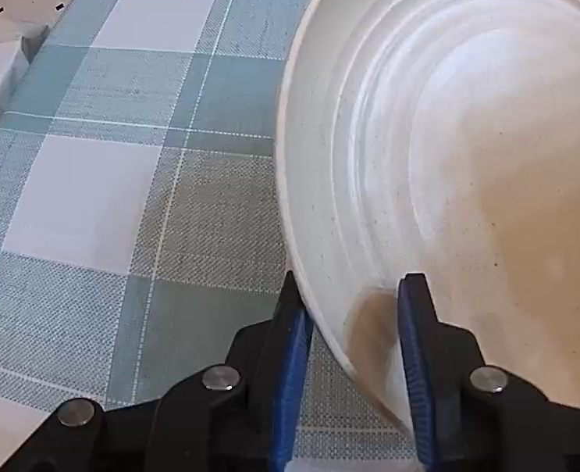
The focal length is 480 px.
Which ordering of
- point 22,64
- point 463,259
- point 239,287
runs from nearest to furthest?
point 463,259
point 239,287
point 22,64

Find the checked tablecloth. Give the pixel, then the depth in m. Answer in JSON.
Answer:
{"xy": [118, 172], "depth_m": 0.262}

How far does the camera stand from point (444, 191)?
0.153 m

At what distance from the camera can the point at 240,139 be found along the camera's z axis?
0.274 m

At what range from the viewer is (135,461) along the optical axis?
7.3 cm

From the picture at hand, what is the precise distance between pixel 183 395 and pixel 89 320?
0.164 meters

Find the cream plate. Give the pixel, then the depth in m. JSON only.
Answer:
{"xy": [514, 172], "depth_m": 0.157}

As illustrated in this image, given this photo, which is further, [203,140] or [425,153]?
[203,140]

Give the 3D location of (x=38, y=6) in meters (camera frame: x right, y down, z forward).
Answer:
(-0.738, -0.604, 1.111)

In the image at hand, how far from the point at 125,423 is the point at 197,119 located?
229 millimetres

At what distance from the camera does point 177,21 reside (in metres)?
0.324

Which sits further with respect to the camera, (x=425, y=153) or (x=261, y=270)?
(x=261, y=270)

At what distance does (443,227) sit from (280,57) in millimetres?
205

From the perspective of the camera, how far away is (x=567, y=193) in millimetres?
157

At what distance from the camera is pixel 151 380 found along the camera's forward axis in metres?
0.210

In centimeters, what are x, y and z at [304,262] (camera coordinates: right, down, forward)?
(0.4, 0.6, 11.8)

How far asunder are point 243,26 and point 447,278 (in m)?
0.256

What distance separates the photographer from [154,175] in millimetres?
261

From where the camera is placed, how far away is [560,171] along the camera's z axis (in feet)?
0.517
